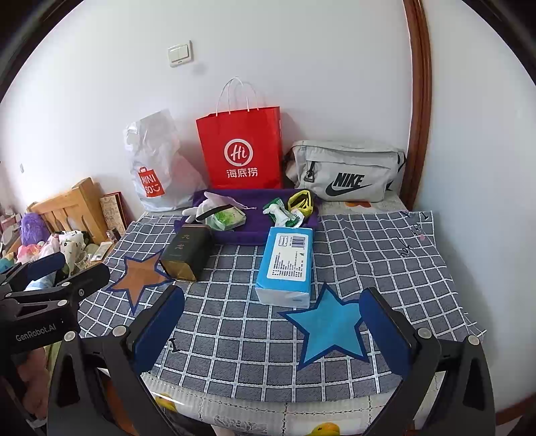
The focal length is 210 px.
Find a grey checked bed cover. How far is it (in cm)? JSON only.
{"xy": [239, 348], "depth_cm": 29.2}
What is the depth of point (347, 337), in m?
0.29
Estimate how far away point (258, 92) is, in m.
0.56
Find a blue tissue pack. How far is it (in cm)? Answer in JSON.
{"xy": [283, 279], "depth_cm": 33.4}
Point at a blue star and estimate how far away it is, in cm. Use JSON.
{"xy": [330, 326], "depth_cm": 30.8}
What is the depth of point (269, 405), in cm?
21.4
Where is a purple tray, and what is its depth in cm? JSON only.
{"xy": [239, 238], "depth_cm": 47.2}
